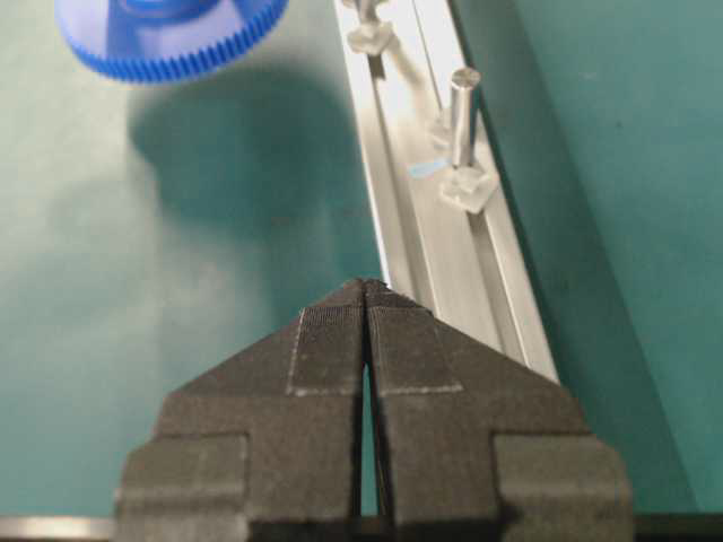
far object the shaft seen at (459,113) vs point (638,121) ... Point (638,121).
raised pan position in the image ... No raised pan in view.
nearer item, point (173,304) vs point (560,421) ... Point (560,421).
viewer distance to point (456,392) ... 9.5 cm.
